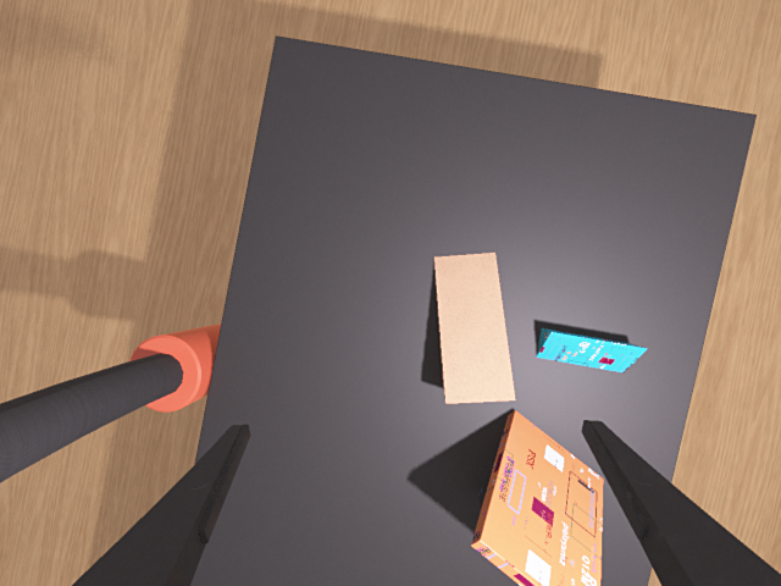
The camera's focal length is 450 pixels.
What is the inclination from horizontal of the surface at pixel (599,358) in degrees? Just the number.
51
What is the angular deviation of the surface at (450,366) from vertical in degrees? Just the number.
67
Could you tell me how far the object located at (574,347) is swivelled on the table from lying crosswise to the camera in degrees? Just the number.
10
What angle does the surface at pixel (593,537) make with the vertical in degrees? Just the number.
33
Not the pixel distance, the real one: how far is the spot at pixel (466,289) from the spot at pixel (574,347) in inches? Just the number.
5.0
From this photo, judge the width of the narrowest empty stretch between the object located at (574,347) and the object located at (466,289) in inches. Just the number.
1.5
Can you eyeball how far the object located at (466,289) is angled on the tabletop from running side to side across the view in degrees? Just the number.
86
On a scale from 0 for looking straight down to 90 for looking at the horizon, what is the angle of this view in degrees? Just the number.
5
